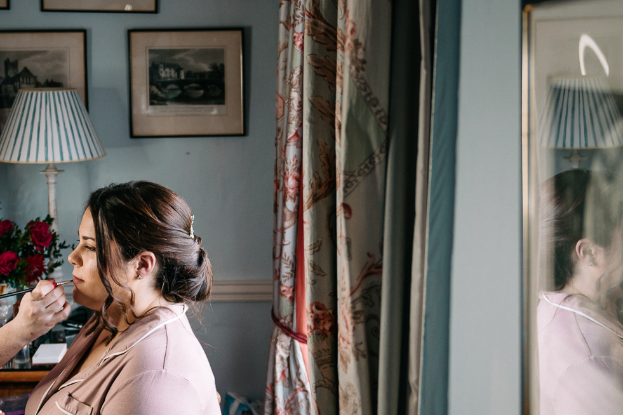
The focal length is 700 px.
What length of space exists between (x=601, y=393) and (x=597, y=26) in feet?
1.11

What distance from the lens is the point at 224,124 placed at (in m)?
3.00

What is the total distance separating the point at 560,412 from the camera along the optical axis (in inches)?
29.6

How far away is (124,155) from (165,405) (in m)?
1.92

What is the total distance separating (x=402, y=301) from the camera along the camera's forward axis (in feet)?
4.03

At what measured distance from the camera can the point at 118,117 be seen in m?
3.00

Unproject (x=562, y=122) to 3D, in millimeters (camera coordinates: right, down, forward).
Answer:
(258, -87, 712)

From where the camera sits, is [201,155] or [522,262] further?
[201,155]

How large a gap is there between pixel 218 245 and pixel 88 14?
1112 millimetres

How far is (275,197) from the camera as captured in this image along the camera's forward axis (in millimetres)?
2307

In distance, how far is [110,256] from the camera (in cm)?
146

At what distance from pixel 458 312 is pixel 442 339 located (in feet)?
0.21

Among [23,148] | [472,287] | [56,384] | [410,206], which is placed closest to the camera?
[472,287]

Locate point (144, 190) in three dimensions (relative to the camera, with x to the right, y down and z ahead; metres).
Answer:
(-0.35, -0.04, 1.47)

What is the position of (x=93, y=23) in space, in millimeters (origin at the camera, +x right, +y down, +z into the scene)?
(-910, -772, 2932)

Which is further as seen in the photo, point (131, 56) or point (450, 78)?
point (131, 56)

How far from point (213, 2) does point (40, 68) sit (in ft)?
2.53

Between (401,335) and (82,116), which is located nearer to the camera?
(401,335)

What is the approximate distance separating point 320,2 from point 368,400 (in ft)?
2.63

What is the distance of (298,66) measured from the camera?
1877 mm

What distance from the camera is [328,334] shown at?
1427 millimetres

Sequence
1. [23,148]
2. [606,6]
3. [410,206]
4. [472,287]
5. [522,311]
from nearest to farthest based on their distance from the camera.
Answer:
[606,6]
[522,311]
[472,287]
[410,206]
[23,148]

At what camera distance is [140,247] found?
145 centimetres
